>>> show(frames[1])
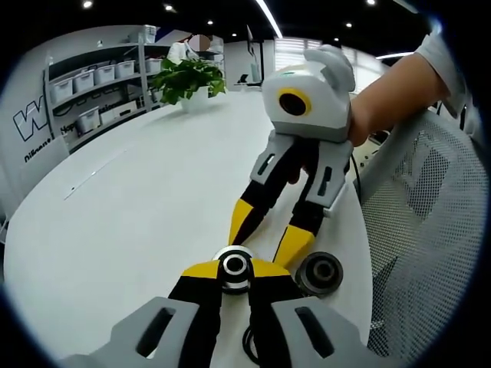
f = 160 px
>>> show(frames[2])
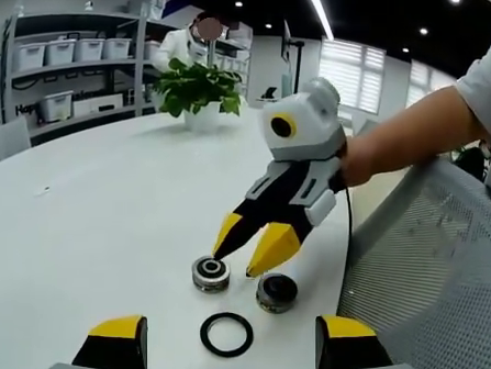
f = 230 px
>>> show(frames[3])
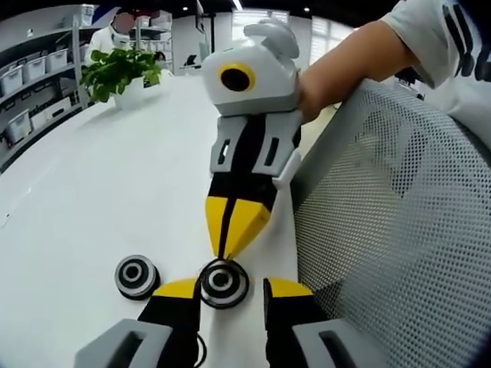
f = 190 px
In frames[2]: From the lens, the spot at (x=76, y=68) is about 1580 mm away.
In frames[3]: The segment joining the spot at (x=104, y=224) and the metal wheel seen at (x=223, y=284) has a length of 176 mm.
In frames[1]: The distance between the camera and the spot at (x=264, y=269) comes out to 92 mm.
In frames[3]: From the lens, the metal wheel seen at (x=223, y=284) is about 136 mm away.
